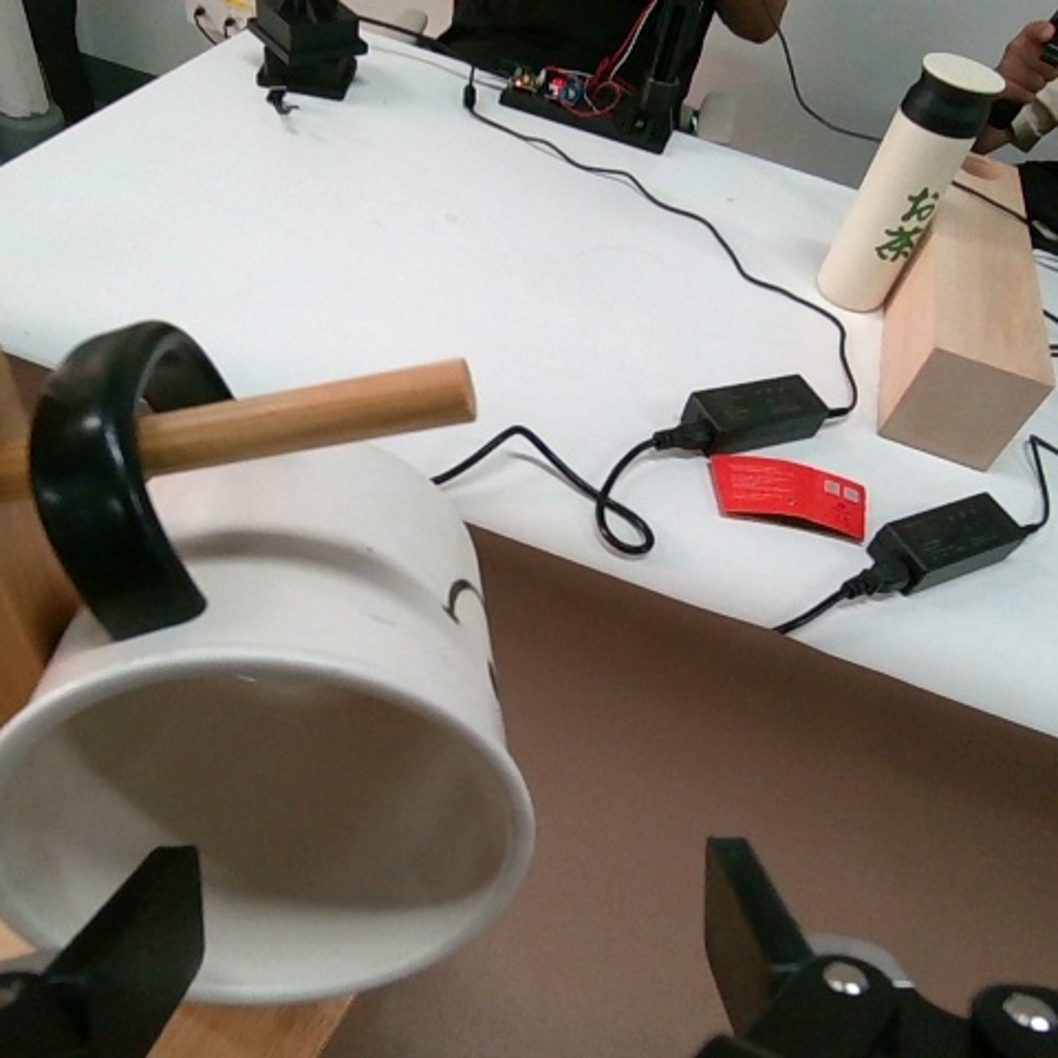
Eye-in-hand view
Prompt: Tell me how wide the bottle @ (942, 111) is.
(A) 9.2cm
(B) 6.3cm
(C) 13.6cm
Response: B

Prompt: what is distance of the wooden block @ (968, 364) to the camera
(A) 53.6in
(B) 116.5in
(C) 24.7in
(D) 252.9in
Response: C

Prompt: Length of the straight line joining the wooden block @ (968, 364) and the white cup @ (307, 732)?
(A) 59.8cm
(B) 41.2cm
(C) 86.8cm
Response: A

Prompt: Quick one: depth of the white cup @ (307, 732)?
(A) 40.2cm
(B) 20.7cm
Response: B

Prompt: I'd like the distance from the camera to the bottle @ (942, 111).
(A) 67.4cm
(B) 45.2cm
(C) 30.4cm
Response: A

